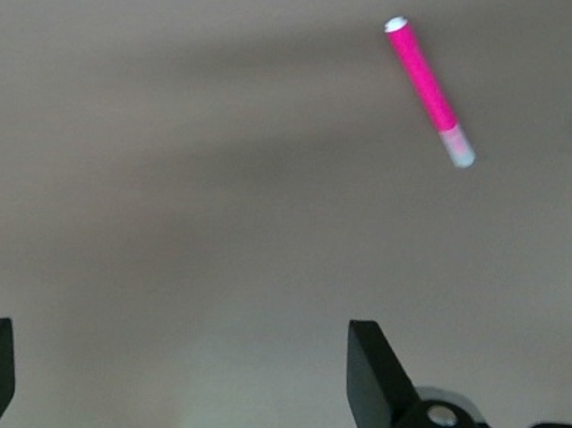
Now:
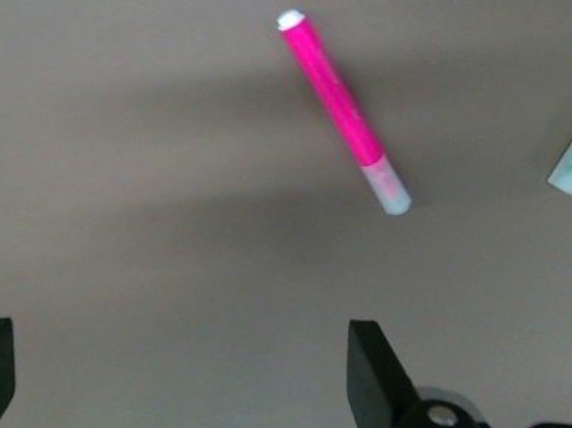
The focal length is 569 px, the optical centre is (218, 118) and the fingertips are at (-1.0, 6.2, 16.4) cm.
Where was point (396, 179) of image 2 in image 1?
[465, 140]
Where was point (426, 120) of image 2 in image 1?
[489, 97]
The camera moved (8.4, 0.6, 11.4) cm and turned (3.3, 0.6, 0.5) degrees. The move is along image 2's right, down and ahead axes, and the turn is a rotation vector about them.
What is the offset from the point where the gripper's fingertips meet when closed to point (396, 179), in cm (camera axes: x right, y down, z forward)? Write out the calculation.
Match in image 1: (465, 140)
Lens distortion: small
Without the rotation = (465, 140) rotated by (-3.3, -0.6, -0.5) degrees = (459, 171)
Parallax in x = 459 - 396 = 63 px
Pixels from centre = 459 - 218 = 241 px
Depth = (focal length * move right - pixels from centre * move ahead) / parallax = (569 * 8.4 - 241 * 11.4) / 63 = (4779.6 - 2747.4) / 63 = 2032.2 / 63 = 32.3 cm
Right of the camera = (x - centre x) * depth / focal length = (396 - 218) * 32.3 / 569 = 10.1 cm
Down from the camera = (y - centre y) * depth / focal length = (179 - 118) * 32.3 / 569 = 3.5 cm
From the fingertips = (right, down, depth) - fingertips = (10.1, 3.5, 32.3) - (-1.0, 6.2, 16.4) = (11.1, -2.7, 15.9) cm
Is that point where the fingertips would close? no
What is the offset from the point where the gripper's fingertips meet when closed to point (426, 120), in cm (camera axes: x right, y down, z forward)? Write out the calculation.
Match in image 1: (489, 97)
Lens distortion: small
Without the rotation = (489, 97) rotated by (-3.3, -0.6, -0.5) degrees = (482, 127)
Parallax in x = 482 - 426 = 56 px
Pixels from centre = 482 - 218 = 264 px
Depth = (focal length * move right - pixels from centre * move ahead) / parallax = (569 * 8.4 - 264 * 11.4) / 56 = (4779.6 - 3009.6) / 56 = 1770 / 56 = 31.6 cm
Right of the camera = (x - centre x) * depth / focal length = (426 - 218) * 31.6 / 569 = 11.6 cm
Down from the camera = (y - centre y) * depth / focal length = (120 - 118) * 31.6 / 569 = 0.1 cm
From the fingertips = (right, down, depth) - fingertips = (11.6, 0.1, 31.6) - (-1.0, 6.2, 16.4) = (12.6, -6.1, 15.2) cm
Is that point where the fingertips would close? no
